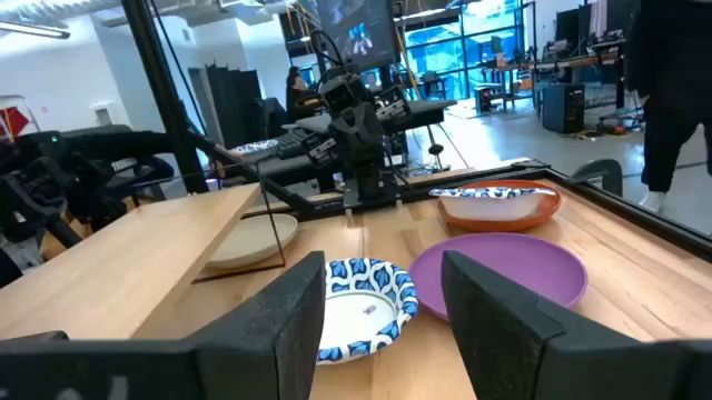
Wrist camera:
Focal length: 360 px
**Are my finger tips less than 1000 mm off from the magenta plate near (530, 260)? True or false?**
True.

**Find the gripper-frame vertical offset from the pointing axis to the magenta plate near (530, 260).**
174 mm down.

